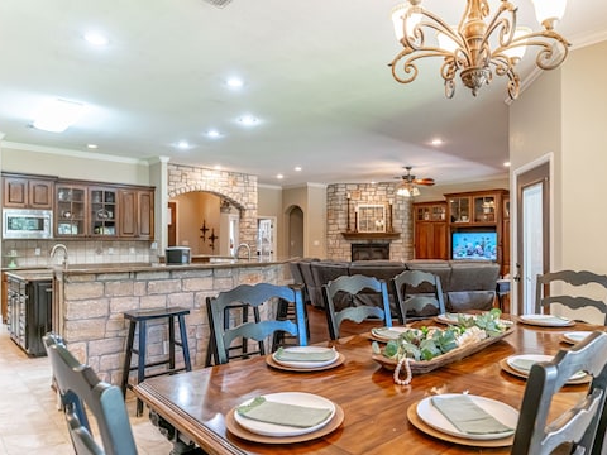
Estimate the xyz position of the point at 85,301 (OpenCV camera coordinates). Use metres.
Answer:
(-1.66, 0.57, 3.49)

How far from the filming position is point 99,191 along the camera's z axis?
7800 mm

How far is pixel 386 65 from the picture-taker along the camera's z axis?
3.77m

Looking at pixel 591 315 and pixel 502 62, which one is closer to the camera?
pixel 502 62

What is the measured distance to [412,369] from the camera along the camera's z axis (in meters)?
1.52

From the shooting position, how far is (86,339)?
3.52m

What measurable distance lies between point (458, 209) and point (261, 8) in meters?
8.51

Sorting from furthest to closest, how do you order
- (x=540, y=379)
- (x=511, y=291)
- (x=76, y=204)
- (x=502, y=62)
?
(x=76, y=204)
(x=511, y=291)
(x=502, y=62)
(x=540, y=379)

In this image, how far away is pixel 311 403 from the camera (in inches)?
50.3

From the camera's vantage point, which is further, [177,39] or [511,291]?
[511,291]

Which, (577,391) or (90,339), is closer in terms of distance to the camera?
(577,391)

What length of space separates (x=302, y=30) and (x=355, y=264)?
3799 mm

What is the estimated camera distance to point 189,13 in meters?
2.99

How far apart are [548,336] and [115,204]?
7.47 m

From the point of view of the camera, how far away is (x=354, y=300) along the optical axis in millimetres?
6247

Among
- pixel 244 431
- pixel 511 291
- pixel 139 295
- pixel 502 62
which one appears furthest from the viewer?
pixel 511 291

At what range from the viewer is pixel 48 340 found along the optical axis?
1.03 m

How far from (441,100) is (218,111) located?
2.57 meters

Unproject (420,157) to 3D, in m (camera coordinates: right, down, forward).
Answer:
(2.14, -1.28, 7.91)

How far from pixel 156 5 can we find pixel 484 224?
867 cm

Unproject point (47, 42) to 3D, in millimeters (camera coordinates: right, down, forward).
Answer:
(-1952, -1419, 3503)

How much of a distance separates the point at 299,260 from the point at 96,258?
368cm

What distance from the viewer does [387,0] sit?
2.76 metres
